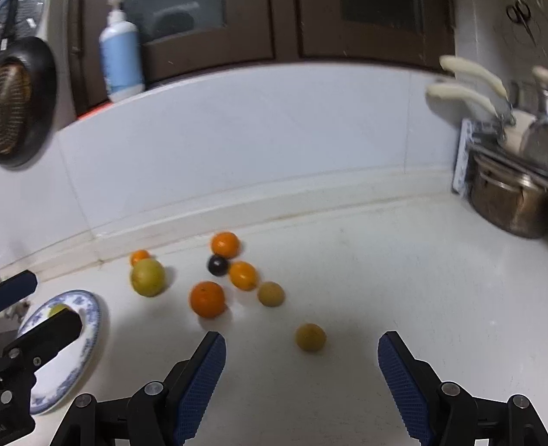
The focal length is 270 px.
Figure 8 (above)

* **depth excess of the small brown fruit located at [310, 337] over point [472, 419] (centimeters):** 17.7
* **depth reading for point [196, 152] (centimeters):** 38.4
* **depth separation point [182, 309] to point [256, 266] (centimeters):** 5.2
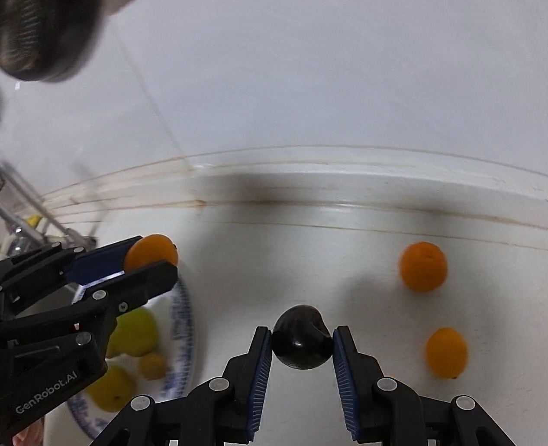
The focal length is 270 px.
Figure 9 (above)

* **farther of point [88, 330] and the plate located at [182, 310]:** plate located at [182, 310]
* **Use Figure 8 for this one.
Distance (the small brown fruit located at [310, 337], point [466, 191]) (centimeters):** 47.6
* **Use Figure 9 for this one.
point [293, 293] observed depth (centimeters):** 22.1
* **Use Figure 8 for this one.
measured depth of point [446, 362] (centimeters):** 18.5
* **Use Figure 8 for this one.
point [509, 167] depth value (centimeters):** 31.2
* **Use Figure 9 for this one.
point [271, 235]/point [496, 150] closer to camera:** point [496, 150]
